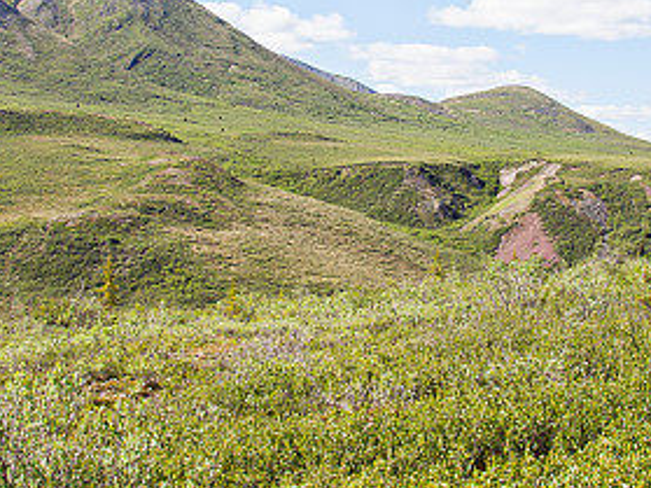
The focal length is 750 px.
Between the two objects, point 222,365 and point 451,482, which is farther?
point 222,365

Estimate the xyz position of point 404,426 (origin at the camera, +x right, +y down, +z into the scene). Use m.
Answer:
(2.43, 5.23, 22.28)

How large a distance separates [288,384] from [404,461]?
355 inches

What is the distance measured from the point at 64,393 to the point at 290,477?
13569 mm

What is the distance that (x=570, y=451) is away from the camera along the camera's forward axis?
20.9 meters

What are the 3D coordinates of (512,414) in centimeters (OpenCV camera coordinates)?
(554, 492, 2198)

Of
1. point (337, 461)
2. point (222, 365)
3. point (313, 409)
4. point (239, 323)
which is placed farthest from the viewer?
point (239, 323)

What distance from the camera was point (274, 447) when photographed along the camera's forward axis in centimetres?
2227

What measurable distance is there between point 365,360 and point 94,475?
1254 centimetres

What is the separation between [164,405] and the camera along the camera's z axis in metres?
28.9

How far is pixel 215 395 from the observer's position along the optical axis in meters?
29.1

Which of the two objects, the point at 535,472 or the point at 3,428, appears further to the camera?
the point at 3,428

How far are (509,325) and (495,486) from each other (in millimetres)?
17203

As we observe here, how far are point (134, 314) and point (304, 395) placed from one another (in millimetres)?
35026

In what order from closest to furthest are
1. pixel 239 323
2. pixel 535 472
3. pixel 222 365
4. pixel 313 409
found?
pixel 535 472
pixel 313 409
pixel 222 365
pixel 239 323

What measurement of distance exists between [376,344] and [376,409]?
33.9 feet

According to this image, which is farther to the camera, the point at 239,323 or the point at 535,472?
the point at 239,323

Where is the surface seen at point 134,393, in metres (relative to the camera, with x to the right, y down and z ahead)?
(-7.49, 5.90, 31.84)

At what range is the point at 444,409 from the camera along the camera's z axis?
22.4m

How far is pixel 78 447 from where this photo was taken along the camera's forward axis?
71.3 feet

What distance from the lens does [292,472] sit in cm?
2085

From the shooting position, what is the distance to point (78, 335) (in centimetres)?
4700

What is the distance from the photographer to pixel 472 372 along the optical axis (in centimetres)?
2662
